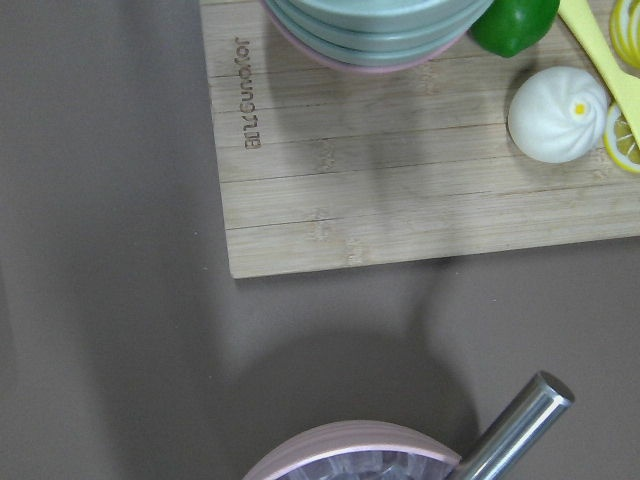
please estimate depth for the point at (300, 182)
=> Around 12.0 in.
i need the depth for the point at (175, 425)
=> Around 13.0 in.
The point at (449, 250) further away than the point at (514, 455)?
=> Yep.
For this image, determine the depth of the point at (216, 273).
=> Around 12.7 in.
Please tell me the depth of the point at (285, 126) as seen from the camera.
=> Around 11.8 in.
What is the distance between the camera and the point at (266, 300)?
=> Around 12.8 in.
